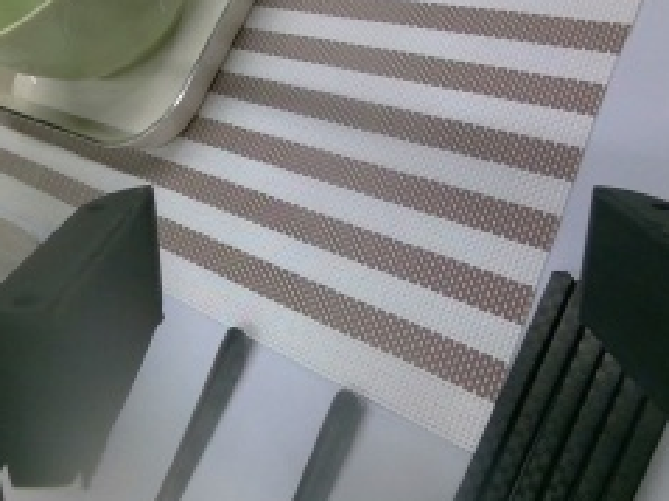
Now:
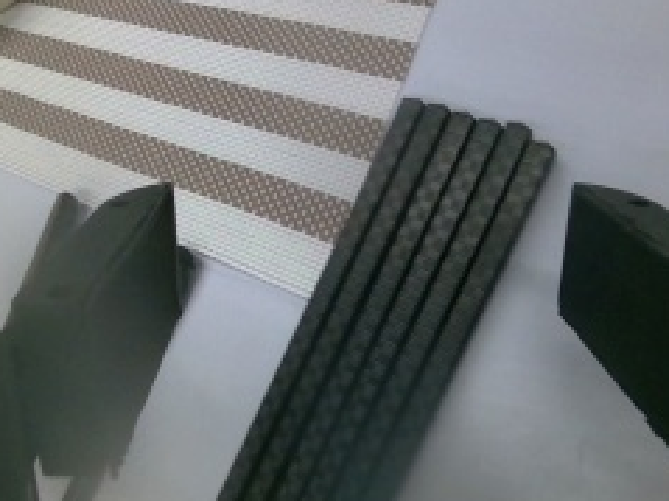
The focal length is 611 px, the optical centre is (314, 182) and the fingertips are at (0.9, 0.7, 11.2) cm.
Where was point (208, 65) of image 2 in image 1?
[362, 217]
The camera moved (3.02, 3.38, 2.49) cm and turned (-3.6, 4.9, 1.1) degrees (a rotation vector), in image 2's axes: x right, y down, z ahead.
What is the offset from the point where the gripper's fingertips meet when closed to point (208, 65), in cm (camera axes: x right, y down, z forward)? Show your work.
Same point in image 1: (362, 217)
Lens distortion: small
With the camera's turn undone = (362, 217) rotated by (3.6, -4.9, -1.1) degrees = (310, 178)
Parallax in y = 178 − 65 = 113 px
Pixels from centre = 178 − 182 = -4 px
Depth = (focal length × move down − pixels from centre × move ahead) / parallax = (611 × 3.38 − (-4) × 2.49) / 113 = (2065.18 − (-9.96)) / 113 = 2075.14 / 113 = 18.4 cm
Right of the camera = (x − centre x) × depth / focal length = (208 − 314) × 18.4 / 611 = -3.2 cm
Down from the camera = (y − centre y) × depth / focal length = (65 − 182) × 18.4 / 611 = -3.5 cm
From the fingertips = (right, down, depth) − fingertips = (-3.2, -3.5, 18.4) − (0.9, 0.7, 11.2) = (-4.1, -4.2, 7.2) cm
Between the fingers? no
